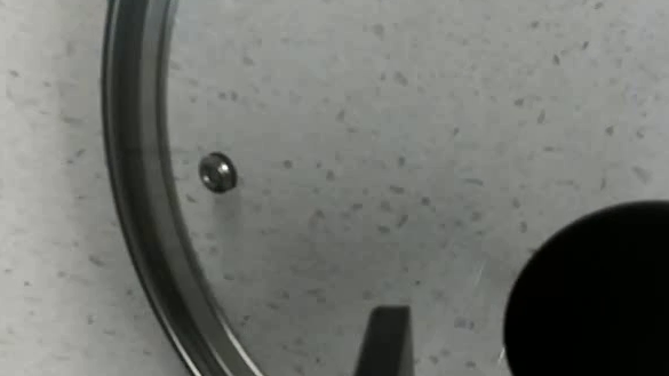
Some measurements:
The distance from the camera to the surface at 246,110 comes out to 23.3cm.
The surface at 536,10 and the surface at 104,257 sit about 15.0cm from each other.
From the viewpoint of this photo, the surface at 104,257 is 26.7cm away.
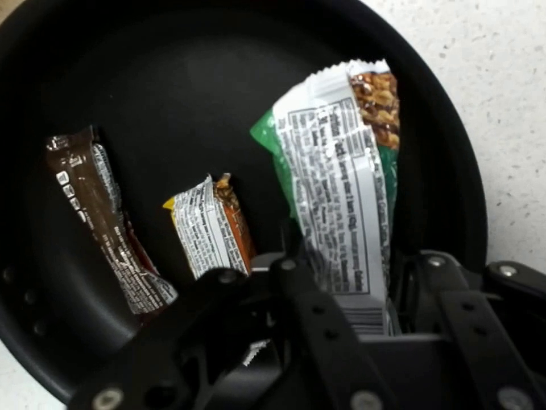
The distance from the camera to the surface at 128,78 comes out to 24.8cm.
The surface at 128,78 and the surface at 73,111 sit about 4.2cm from each other.
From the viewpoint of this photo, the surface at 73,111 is 25.5cm away.
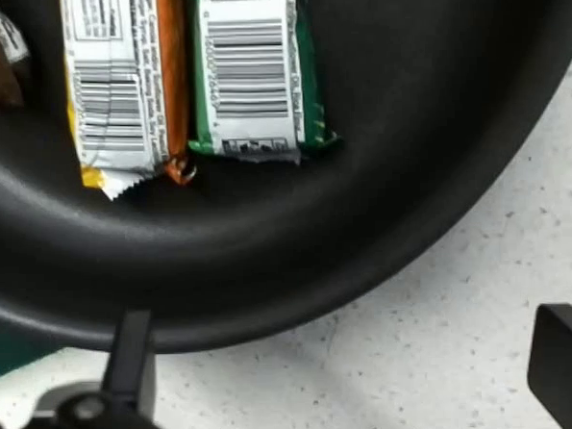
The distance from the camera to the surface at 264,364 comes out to 30.1cm.
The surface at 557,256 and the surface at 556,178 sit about 3.0cm from each other.
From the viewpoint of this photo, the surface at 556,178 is 25.7cm away.
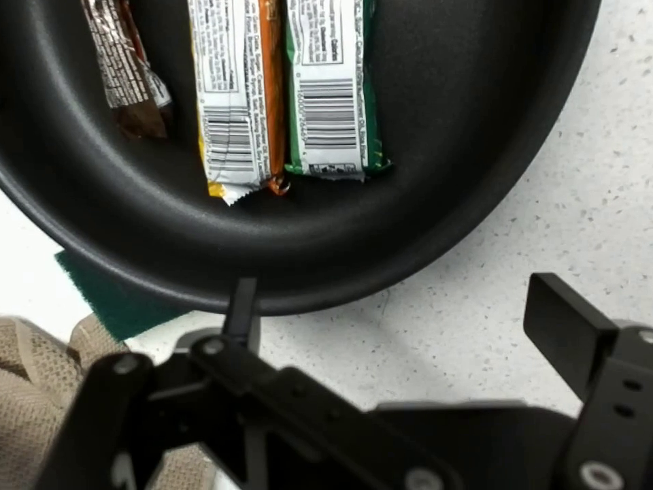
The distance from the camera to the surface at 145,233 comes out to 26.6cm.
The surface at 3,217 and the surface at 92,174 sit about 10.6cm from each other.
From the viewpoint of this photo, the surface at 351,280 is 22.5cm away.
